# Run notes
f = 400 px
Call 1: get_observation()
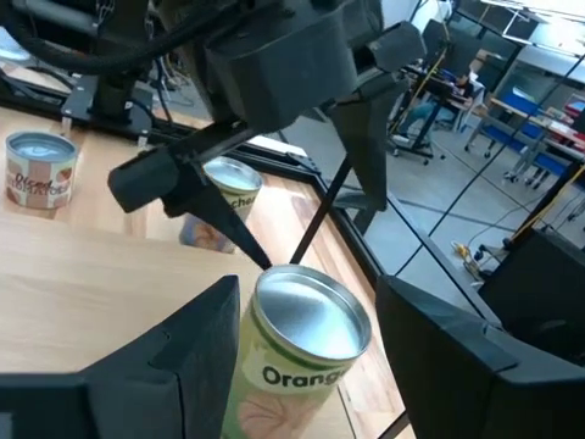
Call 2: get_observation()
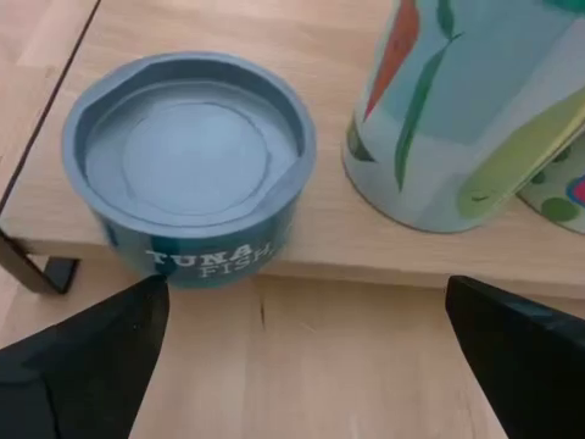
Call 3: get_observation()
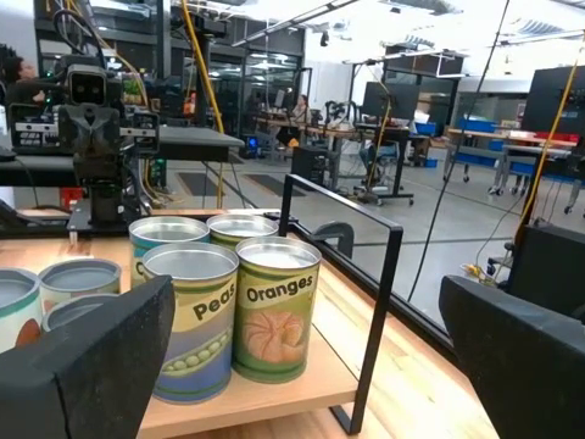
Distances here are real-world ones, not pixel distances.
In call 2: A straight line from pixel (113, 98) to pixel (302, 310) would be 10.5 centimeters long.
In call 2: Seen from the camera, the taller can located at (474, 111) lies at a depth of 9.8 centimeters.
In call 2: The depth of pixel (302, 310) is 16.3 centimeters.
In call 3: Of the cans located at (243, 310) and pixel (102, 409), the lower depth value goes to pixel (102, 409).
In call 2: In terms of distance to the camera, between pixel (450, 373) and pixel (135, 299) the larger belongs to pixel (450, 373).
